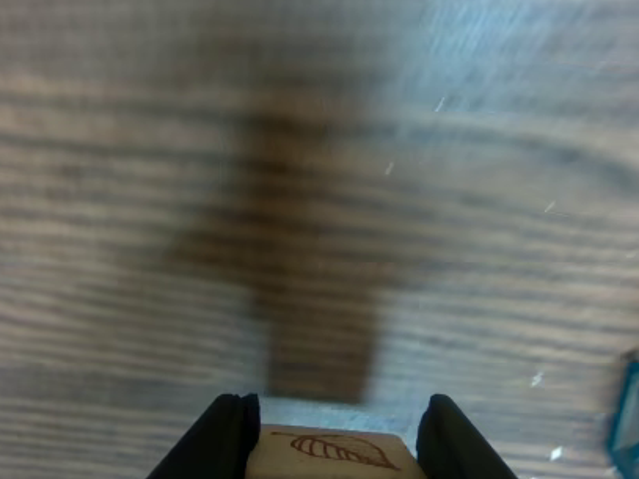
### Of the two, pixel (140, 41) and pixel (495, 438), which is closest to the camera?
Pixel (140, 41) is the nearer one.

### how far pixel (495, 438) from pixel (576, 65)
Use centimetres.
Around 9.2cm, point to point.

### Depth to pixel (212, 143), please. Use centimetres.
It's about 11.5cm away.

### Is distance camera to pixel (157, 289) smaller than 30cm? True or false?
True

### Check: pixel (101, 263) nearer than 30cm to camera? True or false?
True

